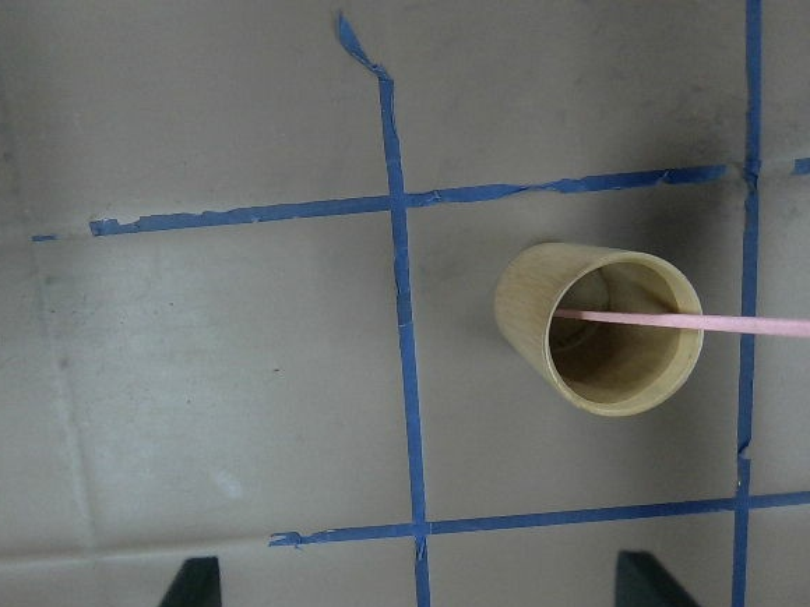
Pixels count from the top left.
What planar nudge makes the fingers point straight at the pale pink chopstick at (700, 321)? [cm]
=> Before approaching the pale pink chopstick at (700, 321), the arm must first move 15.0 centimeters to the right and 5.1 centimeters up.
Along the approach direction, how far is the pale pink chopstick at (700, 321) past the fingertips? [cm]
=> Only counting the approach direction, the pale pink chopstick at (700, 321) is forward of the fingertip plane by 15.9 centimeters.
